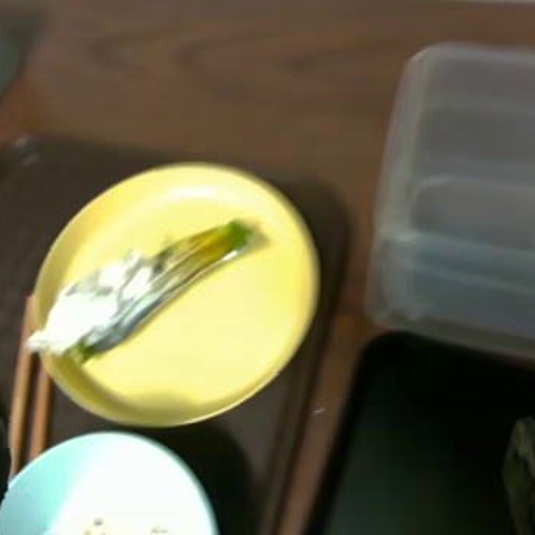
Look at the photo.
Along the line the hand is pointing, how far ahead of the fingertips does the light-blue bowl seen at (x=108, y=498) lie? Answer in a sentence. In the pointing direction, the distance still to close between the jaws and the light-blue bowl seen at (x=108, y=498) is 13.3 centimeters.
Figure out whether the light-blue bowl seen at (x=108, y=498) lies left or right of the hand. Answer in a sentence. With respect to the fingers, the light-blue bowl seen at (x=108, y=498) is located on the left.
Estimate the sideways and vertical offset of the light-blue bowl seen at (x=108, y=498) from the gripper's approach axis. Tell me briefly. Shift 8.1 centimeters left and 15.9 centimeters down.
